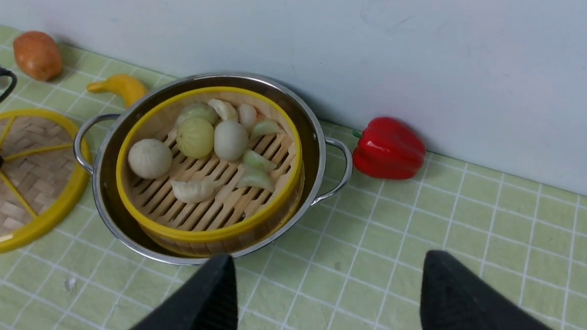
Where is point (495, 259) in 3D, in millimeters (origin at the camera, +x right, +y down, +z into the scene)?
(243, 115, 543)

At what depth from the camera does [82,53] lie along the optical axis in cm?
78.1

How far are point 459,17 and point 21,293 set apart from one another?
1.922 ft

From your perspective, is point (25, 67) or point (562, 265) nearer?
point (562, 265)

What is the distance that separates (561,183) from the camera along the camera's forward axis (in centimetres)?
58.2

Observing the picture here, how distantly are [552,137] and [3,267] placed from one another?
0.683 metres

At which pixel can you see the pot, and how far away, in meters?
[313, 149], 0.572 meters

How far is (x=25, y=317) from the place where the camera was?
547mm

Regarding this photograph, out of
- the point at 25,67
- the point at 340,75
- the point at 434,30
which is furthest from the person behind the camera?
the point at 25,67

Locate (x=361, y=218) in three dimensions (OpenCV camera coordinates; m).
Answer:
(0.088, 0.069, 0.585)

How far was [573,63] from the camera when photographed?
0.433 m

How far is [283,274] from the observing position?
55.3cm

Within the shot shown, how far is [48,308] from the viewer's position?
551 mm

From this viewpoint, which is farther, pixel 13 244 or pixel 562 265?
pixel 13 244

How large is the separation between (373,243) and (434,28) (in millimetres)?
262

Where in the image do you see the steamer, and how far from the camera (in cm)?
(207, 168), 54.3 cm

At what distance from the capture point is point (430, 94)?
0.546 metres

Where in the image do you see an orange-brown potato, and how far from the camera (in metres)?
[38,55], 0.712 metres

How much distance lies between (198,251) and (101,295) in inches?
5.68

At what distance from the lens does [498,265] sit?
0.539 metres
